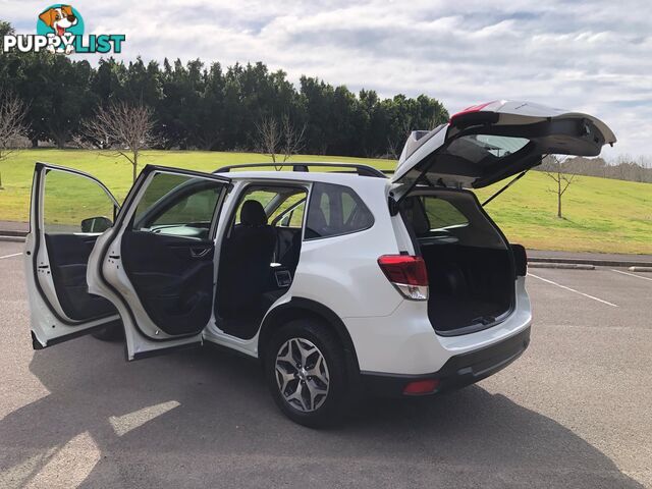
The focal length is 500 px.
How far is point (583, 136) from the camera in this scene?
2949mm

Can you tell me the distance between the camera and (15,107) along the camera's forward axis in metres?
39.2

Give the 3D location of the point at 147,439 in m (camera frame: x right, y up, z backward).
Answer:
(-1.12, -1.22, -3.11)

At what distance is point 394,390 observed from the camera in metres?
2.92

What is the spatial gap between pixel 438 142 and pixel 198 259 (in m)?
2.01

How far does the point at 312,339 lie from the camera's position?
10.5 feet

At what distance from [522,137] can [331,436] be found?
2.24 meters

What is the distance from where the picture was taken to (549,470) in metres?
2.95

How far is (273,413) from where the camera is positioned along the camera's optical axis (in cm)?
351

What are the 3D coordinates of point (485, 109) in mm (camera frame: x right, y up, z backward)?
(868, 735, -2705)

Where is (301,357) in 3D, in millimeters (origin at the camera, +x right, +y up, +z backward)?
(-166, -750, -3311)

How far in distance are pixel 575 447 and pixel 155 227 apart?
3.62m

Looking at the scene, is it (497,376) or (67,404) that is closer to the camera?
(67,404)

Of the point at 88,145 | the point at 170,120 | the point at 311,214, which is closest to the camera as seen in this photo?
the point at 311,214

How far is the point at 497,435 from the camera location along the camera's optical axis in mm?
3352

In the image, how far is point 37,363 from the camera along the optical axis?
4270mm

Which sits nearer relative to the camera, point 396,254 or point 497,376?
point 396,254

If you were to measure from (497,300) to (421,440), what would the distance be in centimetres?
131

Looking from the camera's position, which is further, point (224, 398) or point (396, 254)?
point (224, 398)

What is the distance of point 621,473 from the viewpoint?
2.96m

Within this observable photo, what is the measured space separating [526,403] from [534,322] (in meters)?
3.01

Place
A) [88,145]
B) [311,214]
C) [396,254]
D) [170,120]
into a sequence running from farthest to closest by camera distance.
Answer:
[170,120]
[88,145]
[311,214]
[396,254]

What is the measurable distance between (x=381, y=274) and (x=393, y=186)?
0.62 m
